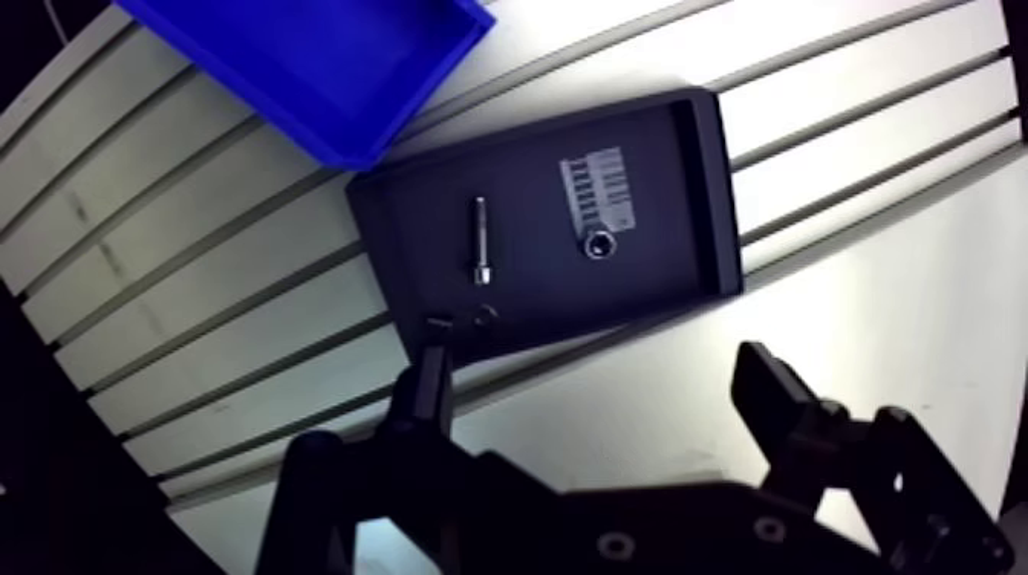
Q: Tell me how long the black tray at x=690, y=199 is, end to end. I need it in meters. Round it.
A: 0.21m
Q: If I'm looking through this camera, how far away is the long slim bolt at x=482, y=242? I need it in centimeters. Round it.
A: 34cm
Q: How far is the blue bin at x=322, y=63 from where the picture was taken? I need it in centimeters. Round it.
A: 31cm
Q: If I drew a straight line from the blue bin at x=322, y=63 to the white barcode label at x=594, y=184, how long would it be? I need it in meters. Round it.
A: 0.17m
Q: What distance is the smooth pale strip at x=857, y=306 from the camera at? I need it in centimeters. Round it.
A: 36cm
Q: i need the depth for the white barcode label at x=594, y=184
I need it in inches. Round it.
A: 13in
